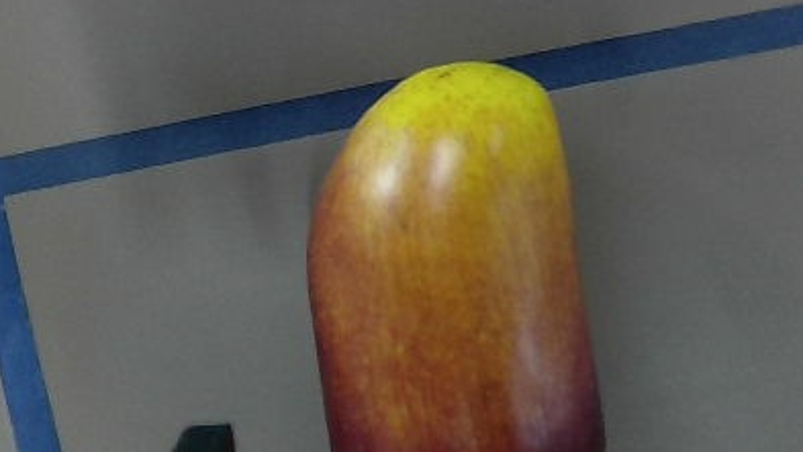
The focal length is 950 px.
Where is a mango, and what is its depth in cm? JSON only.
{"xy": [450, 326], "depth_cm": 19.2}
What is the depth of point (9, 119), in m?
0.23
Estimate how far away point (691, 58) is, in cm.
23.6
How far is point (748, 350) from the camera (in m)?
0.24
